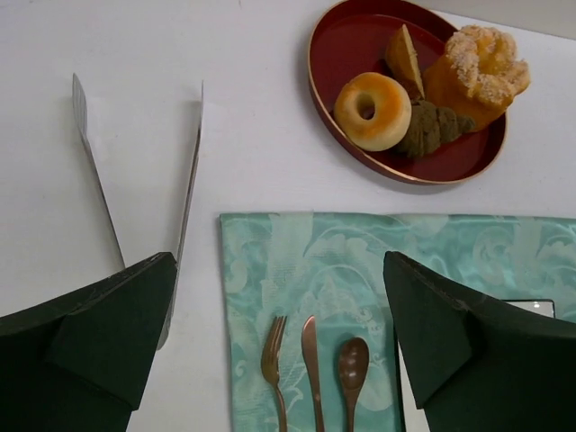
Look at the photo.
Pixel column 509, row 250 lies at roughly 44.6 centimetres from the camera.
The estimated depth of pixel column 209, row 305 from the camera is 33.3 centimetres.
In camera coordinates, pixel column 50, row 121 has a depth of 35.0 centimetres.
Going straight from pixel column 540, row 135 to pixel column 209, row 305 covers 55.6 centimetres.
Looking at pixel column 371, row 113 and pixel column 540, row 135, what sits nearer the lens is pixel column 371, row 113.
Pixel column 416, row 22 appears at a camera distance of 53.8 centimetres.
